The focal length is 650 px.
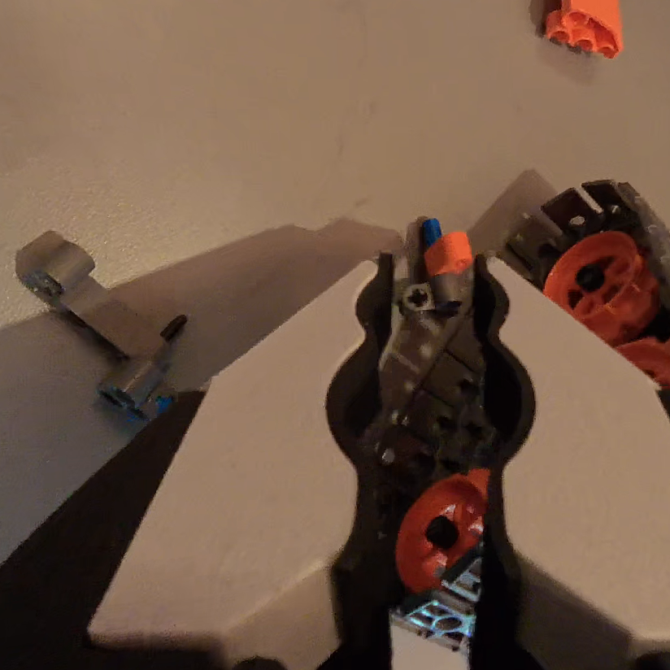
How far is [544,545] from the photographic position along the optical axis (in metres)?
0.069

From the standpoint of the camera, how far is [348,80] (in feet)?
0.542

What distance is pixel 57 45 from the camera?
14.1 centimetres

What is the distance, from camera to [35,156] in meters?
0.142

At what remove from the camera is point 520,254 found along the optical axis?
7.06 inches

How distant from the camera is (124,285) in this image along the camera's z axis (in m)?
0.152

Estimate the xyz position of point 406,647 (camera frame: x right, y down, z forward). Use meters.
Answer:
(0.024, 0.092, 0.193)

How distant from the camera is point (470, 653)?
0.179 meters

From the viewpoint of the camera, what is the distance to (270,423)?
90mm

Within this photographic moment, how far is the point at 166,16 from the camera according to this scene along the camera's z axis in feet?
0.485
